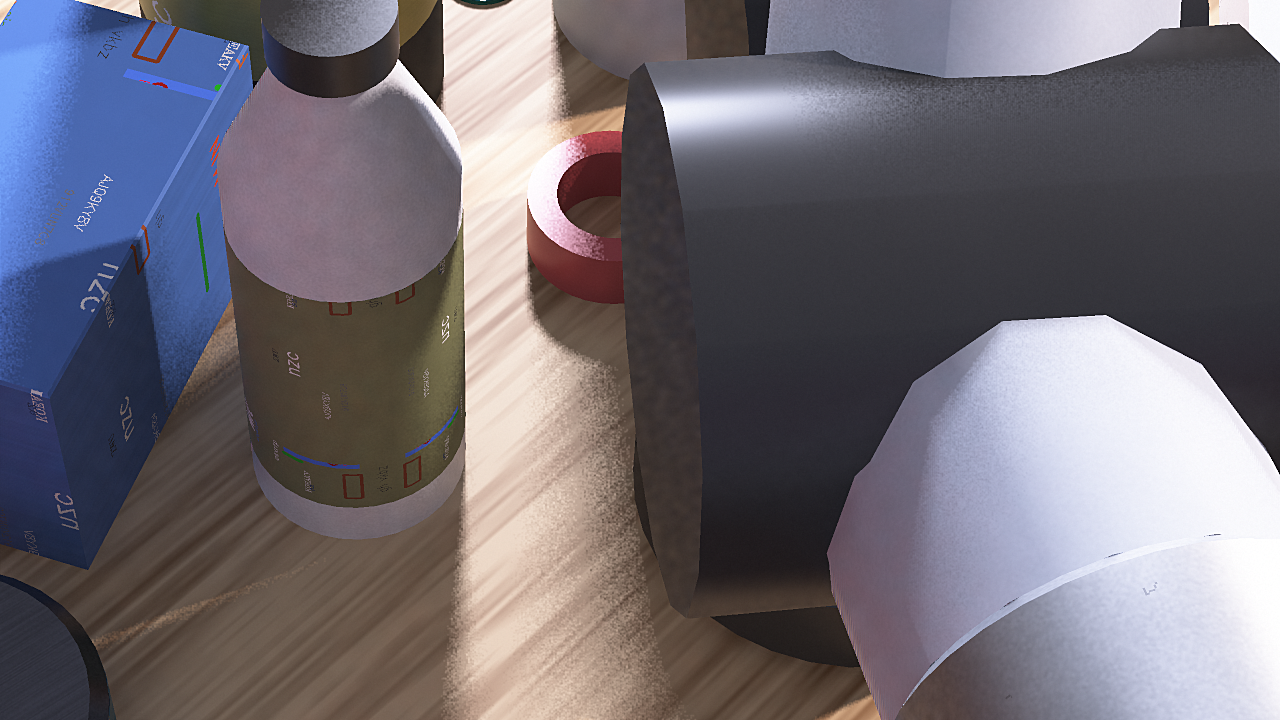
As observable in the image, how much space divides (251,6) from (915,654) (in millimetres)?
397

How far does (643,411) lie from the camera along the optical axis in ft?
1.432

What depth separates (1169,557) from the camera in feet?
1.122

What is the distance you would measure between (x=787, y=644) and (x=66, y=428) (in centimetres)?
18.7

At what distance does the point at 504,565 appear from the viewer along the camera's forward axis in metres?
0.682

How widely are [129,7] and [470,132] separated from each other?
4.57 inches

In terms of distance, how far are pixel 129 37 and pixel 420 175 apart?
13.2 cm

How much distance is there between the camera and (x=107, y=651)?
2.168 ft

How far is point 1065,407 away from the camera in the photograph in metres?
0.362

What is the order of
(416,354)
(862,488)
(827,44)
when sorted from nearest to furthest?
(862,488) → (827,44) → (416,354)

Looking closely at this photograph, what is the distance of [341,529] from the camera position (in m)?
0.681

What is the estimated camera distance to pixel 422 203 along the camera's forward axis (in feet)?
1.954

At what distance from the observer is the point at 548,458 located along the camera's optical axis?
703mm

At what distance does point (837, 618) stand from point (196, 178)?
200 millimetres

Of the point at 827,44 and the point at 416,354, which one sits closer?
the point at 827,44

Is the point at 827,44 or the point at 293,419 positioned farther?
the point at 293,419

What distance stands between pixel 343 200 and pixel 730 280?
0.232 metres

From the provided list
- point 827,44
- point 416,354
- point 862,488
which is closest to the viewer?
point 862,488

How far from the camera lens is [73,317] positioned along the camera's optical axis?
2.063 feet

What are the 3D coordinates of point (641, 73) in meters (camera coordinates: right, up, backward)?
(0.000, 0.044, -0.404)

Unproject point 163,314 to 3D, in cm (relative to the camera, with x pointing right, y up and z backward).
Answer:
(-12.4, 1.2, -67.8)

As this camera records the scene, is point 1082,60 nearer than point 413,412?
Yes

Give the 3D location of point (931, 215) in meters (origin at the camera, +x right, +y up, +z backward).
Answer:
(0.042, 0.021, -0.374)
